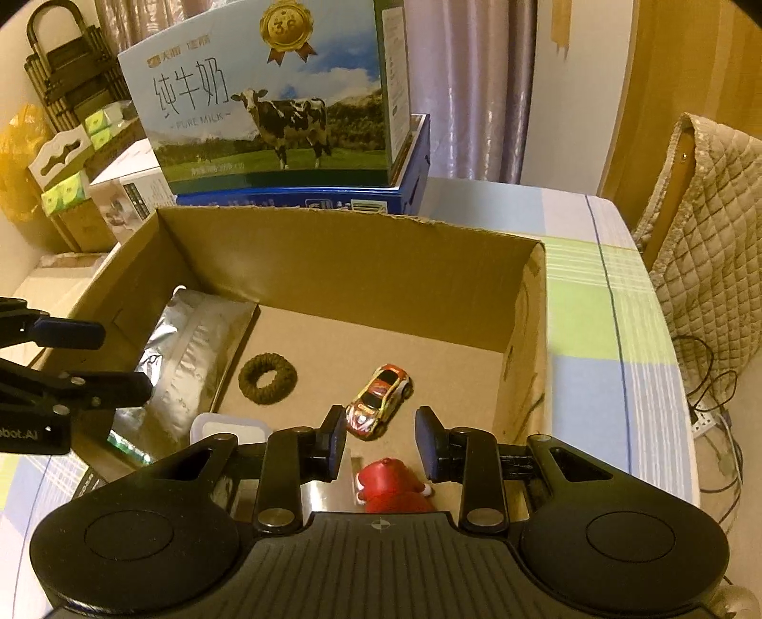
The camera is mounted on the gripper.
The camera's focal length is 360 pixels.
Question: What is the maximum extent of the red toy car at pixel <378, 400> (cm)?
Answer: about 6.5cm

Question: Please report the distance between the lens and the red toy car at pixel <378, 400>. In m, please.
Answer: about 0.269m

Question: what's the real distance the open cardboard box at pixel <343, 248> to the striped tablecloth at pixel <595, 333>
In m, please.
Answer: about 0.252m

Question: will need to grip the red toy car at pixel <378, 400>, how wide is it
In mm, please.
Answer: about 33mm

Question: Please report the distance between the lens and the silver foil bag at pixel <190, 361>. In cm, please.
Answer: about 28.0cm

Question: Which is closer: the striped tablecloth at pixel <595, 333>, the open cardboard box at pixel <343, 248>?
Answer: the open cardboard box

